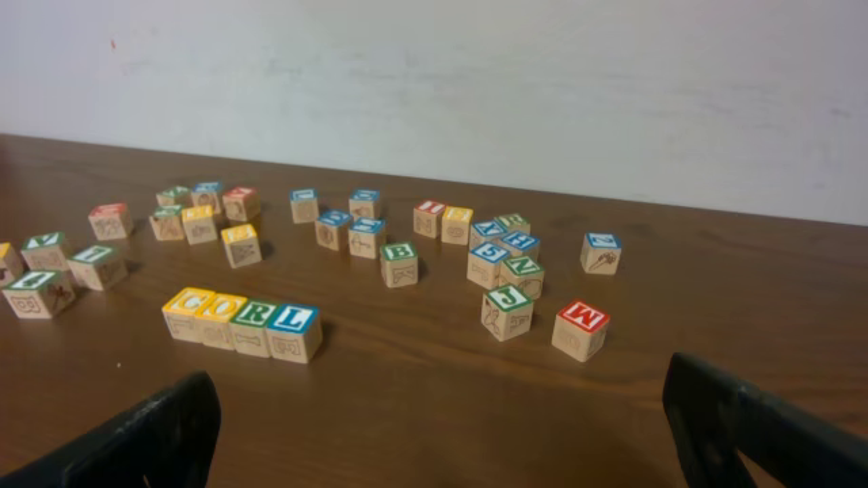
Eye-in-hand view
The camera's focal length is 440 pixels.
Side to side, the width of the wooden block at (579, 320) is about 3.9 centimeters.
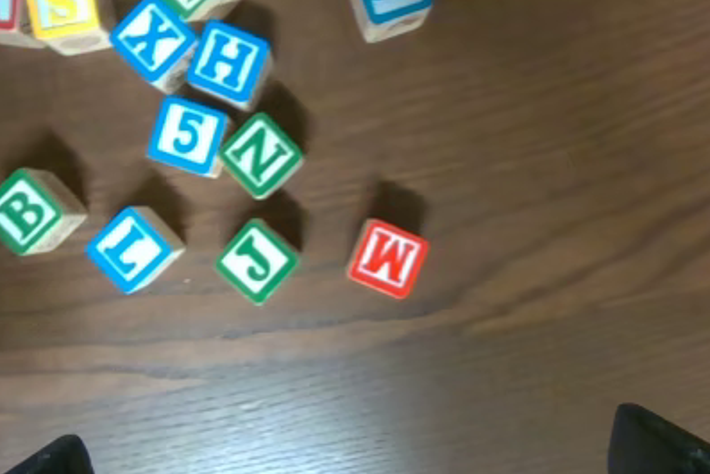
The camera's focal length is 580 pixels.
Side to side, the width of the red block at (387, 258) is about 3.1 centimeters.
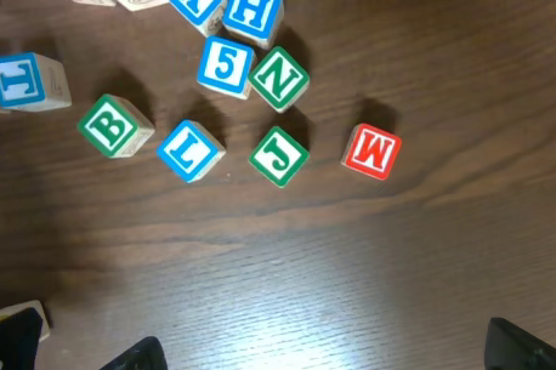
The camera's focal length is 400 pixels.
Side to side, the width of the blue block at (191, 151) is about 3.3 centimeters.
